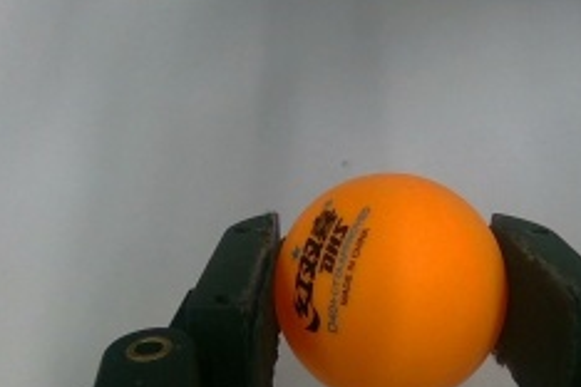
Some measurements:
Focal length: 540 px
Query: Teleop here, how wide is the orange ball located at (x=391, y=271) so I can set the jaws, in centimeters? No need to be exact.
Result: 3 centimeters wide.
